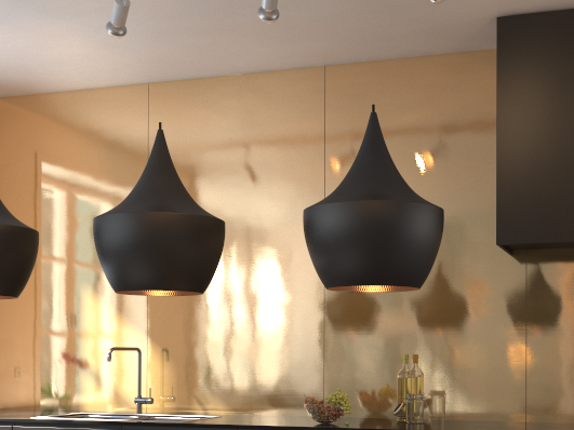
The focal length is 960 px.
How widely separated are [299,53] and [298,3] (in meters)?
0.70

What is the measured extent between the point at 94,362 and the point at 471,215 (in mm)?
2344

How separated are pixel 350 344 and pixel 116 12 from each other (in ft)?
6.84

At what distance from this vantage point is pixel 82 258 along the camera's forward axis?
225 inches

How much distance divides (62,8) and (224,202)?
4.59 ft

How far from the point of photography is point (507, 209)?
14.4ft

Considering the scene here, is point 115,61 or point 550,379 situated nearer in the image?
point 550,379

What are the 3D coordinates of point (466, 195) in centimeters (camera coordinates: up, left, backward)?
(10, -92, -494)

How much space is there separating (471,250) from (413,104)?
0.83 meters

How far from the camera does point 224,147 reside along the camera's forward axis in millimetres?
5472

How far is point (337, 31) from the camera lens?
4797 mm

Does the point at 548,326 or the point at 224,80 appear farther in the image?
the point at 224,80

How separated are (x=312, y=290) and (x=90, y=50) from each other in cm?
169

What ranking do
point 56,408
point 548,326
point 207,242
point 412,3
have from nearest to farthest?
point 207,242 → point 412,3 → point 548,326 → point 56,408

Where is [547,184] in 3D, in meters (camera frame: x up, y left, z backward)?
(0.14, -1.18, -4.34)

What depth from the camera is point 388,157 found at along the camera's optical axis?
280 cm

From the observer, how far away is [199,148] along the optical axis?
218 inches

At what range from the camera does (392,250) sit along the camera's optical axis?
2619 mm

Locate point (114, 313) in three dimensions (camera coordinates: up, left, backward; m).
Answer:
(-0.58, 1.01, -5.58)

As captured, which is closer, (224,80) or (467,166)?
(467,166)

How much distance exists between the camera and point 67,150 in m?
5.84

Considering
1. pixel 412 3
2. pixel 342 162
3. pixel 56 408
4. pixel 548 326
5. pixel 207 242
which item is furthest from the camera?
pixel 56 408

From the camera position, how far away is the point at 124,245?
9.42 ft
